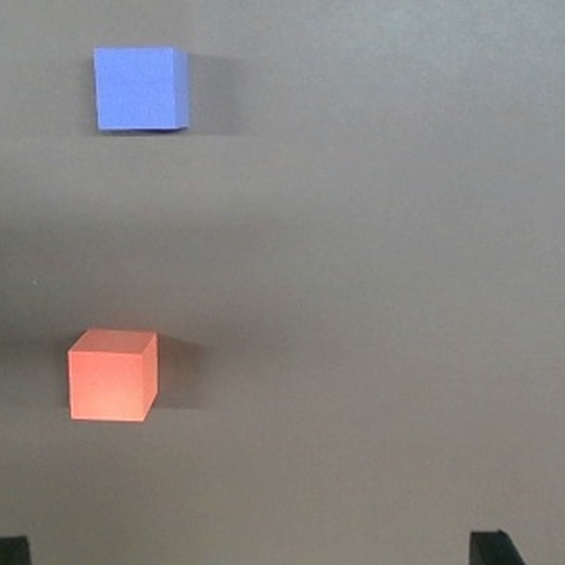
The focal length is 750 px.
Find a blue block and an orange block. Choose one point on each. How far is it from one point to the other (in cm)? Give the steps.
Blue block: pixel (139, 81), depth: about 56.2 cm
Orange block: pixel (114, 364), depth: about 61.4 cm
Offset in the image plane: about 22.2 cm
Depth offset = 61.4 - 56.2 = 5.2 cm
Total distance = sqrt(offset in the image plane^2 + depth offset^2) = sqrt(22.2^2 + 5.2^2) = 22.8 cm
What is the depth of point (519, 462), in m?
0.68
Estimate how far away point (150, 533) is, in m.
0.71
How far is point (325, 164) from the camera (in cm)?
62.6
